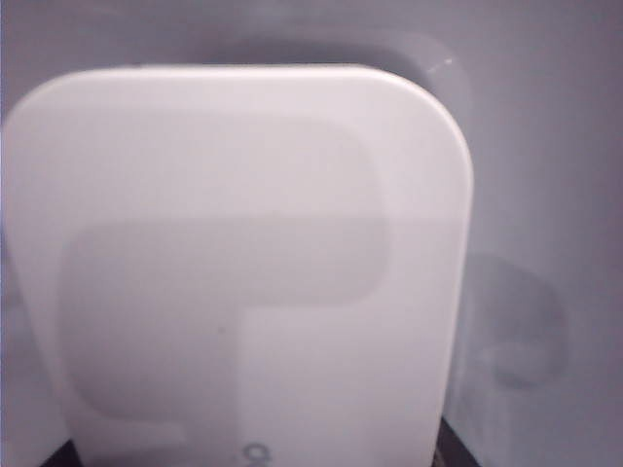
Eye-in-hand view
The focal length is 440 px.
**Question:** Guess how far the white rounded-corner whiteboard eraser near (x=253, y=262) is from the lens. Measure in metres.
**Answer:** I'd estimate 0.062 m.

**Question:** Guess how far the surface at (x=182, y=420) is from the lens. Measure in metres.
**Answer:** I'd estimate 0.073 m.

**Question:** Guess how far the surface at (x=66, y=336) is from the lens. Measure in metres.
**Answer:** I'd estimate 0.067 m.

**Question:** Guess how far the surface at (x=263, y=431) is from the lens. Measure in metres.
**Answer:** I'd estimate 0.074 m.

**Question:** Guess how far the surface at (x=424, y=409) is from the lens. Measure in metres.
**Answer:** I'd estimate 0.073 m.

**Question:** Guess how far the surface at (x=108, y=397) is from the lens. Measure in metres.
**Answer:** I'd estimate 0.071 m.

